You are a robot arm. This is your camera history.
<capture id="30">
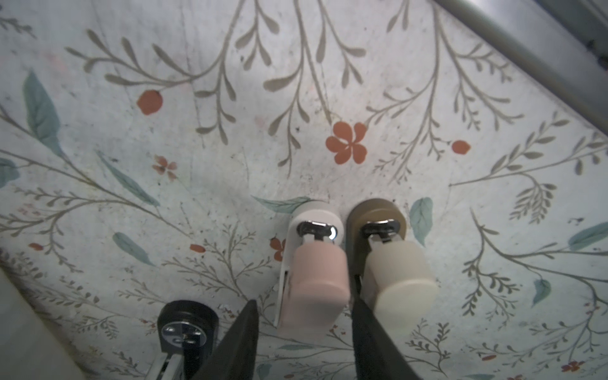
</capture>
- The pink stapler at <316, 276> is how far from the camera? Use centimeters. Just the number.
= 7.1
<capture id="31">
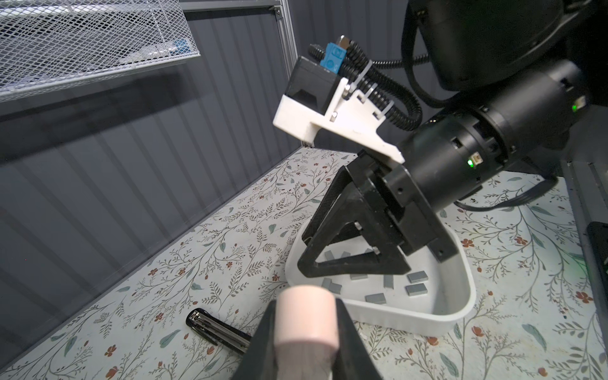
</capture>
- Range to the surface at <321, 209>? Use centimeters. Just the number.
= 20.0
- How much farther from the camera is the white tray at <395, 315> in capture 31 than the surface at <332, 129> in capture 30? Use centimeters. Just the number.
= 16.3
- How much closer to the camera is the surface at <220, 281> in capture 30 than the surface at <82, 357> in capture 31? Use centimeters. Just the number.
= 22.0
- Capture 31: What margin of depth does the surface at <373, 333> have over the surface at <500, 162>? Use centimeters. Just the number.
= 15.6
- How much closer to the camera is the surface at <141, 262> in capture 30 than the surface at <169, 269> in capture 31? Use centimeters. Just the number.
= 34.8
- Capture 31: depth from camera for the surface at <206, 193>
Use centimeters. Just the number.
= 63.1
